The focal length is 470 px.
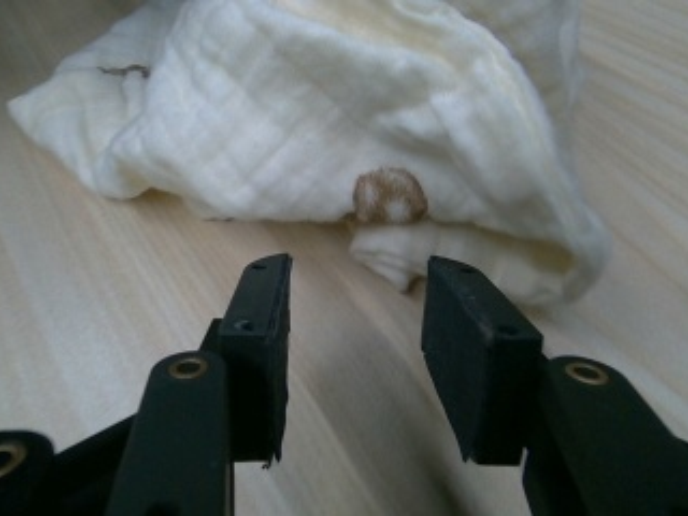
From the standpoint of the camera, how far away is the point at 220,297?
0.132 metres

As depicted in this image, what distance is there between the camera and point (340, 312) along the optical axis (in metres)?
0.127

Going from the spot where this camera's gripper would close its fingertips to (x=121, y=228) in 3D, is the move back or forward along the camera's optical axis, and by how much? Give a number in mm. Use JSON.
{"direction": "forward", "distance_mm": 33}

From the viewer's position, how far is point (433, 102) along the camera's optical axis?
0.327ft

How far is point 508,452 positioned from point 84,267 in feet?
0.420

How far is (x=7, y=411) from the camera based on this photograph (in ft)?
0.398

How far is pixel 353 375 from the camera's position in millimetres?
119

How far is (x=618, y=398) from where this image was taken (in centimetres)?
6.0

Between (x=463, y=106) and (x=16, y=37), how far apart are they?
21.1 cm

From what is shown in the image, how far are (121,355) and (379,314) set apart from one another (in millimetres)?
72

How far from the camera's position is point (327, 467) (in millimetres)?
110

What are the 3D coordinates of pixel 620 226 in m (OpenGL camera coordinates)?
(0.075, 0.009, -0.133)

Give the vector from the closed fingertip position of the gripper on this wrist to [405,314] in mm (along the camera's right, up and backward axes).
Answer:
(15, -9, -13)

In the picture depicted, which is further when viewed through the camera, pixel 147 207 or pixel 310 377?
pixel 147 207

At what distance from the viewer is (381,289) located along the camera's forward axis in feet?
0.425

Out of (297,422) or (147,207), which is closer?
(297,422)

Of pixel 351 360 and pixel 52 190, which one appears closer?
pixel 351 360

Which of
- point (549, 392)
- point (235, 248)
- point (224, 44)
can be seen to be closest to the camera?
point (549, 392)

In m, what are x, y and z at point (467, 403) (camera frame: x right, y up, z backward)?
(0.020, -0.023, -0.076)

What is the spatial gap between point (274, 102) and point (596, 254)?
0.077 meters

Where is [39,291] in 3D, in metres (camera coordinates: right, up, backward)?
(-0.094, -0.010, -0.138)

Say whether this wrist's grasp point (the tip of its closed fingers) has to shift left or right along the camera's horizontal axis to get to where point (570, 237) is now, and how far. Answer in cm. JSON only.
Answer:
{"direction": "right", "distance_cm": 3.9}

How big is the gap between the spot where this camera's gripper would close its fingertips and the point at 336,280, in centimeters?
1.9

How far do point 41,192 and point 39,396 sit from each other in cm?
7.3

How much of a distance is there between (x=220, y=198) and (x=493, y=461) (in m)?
0.089

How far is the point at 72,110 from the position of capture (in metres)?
0.158

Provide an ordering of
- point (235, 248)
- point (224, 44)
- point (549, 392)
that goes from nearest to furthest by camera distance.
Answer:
point (549, 392) → point (224, 44) → point (235, 248)
